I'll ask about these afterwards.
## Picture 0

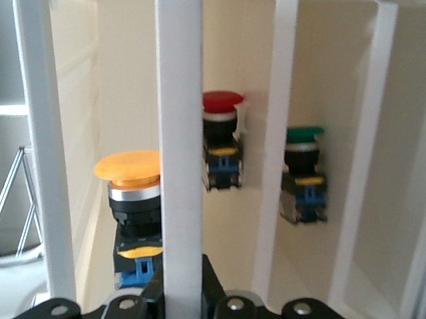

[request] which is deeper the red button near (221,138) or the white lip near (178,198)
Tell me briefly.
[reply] It would be the red button.
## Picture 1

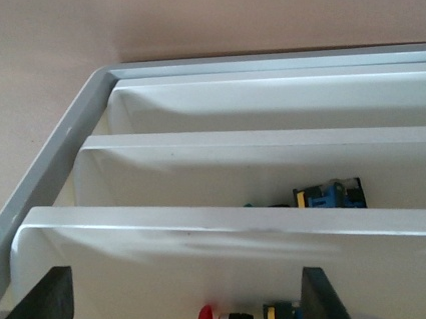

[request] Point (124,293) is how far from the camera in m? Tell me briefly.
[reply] Depth: 0.230 m.
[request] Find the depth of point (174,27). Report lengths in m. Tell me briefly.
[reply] Point (174,27) sits about 0.278 m away.
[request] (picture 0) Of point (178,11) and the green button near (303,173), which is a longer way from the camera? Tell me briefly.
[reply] The more distant is the green button near (303,173).
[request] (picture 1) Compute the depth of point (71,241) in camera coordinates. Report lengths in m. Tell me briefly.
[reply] About 0.191 m from the camera.
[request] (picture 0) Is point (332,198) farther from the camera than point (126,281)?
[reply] yes
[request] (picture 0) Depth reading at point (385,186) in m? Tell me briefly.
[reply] I'd estimate 0.341 m.
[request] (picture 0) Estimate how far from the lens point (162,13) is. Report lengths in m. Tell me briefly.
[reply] Depth: 0.104 m.
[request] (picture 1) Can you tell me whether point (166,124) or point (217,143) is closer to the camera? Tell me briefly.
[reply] The nearer one is point (217,143).
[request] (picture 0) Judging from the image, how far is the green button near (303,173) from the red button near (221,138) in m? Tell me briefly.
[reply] Straight line: 0.074 m.
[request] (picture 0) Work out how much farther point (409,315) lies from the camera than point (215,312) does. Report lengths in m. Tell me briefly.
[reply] It's 0.202 m deeper.
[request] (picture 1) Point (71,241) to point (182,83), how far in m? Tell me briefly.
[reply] roughly 0.142 m
